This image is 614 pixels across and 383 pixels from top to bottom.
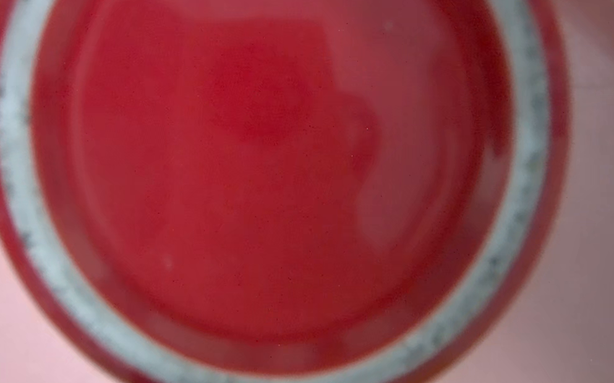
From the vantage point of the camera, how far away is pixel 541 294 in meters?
0.158

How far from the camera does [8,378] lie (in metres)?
0.143

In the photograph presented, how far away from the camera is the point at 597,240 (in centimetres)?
15.6

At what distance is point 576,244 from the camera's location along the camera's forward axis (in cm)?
15.6

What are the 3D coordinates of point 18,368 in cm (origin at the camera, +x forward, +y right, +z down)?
(14.3, -10.1, 5.8)

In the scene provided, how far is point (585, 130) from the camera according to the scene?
14.9 centimetres

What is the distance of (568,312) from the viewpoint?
0.160 meters

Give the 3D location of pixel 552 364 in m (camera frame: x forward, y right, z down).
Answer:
(0.162, 0.077, 0.050)

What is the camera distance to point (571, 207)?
6.03 inches

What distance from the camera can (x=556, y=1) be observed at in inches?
5.48

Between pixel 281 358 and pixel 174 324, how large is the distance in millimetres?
14

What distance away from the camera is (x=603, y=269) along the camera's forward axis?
15.8 centimetres

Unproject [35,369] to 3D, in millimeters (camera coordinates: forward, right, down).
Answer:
(143, -95, 58)
